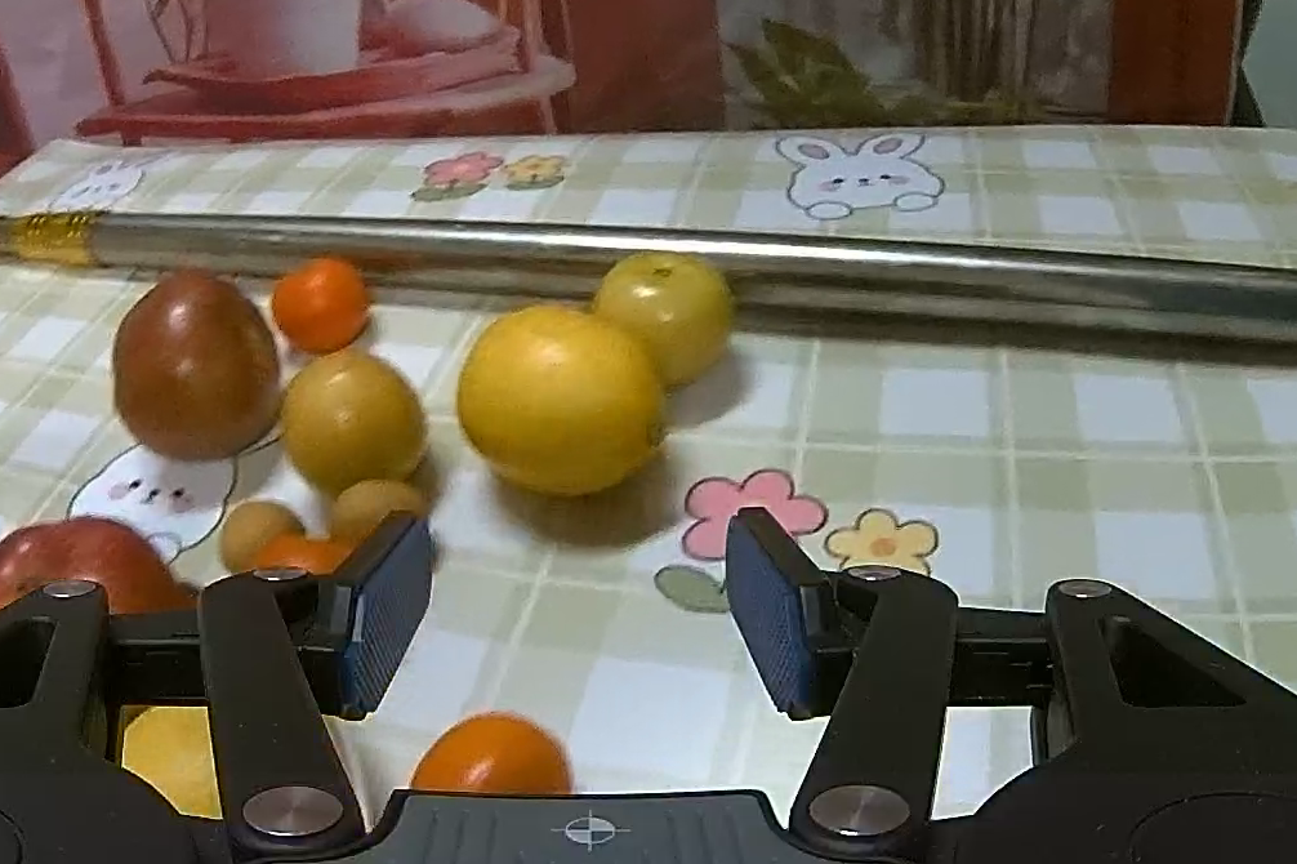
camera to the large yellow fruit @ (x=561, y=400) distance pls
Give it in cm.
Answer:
26.5 centimeters
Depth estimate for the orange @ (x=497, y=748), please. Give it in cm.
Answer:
18.9 centimeters
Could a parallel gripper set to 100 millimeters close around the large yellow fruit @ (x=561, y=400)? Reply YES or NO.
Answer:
YES
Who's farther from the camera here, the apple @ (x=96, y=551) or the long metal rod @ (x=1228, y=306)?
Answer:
The long metal rod
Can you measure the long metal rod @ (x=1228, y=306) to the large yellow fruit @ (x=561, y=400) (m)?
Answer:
0.228 meters
